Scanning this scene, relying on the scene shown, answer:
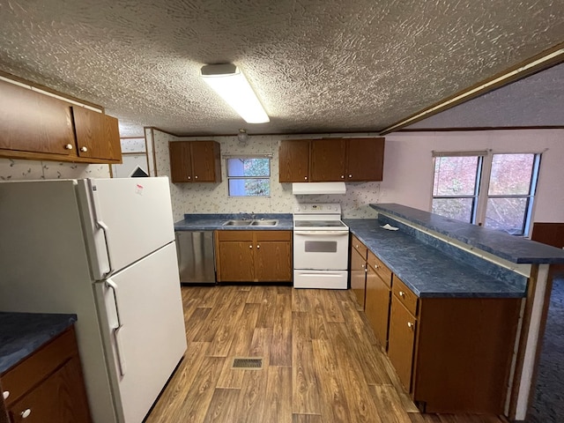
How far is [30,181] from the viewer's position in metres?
1.21

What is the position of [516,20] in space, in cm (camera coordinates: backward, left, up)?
(-97, -98, 79)

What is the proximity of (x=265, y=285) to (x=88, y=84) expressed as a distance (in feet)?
9.54

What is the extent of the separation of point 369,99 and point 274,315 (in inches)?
95.3

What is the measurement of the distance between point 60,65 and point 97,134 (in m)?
0.55

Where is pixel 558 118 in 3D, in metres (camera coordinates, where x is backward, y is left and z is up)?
(-2.96, -3.51, 1.18)

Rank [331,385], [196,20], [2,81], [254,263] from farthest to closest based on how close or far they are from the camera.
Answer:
[254,263], [331,385], [2,81], [196,20]

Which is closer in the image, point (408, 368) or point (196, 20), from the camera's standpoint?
point (196, 20)

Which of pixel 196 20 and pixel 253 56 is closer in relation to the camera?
pixel 196 20

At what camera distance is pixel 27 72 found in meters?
1.40

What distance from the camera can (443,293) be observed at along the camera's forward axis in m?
1.42

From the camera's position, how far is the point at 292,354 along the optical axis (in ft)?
6.88

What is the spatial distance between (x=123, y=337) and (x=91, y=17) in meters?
1.58

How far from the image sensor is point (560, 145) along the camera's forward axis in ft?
11.3

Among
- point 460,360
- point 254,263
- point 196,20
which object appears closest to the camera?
point 196,20

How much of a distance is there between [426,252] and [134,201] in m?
2.39

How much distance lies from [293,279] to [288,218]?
3.23 ft

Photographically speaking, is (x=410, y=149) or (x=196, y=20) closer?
(x=196, y=20)

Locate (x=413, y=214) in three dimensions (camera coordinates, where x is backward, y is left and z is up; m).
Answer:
(-2.68, -1.51, -0.04)

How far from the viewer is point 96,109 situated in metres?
2.07

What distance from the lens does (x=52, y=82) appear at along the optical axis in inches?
61.4

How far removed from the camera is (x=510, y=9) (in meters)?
0.90

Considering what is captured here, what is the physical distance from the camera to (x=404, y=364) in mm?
1646
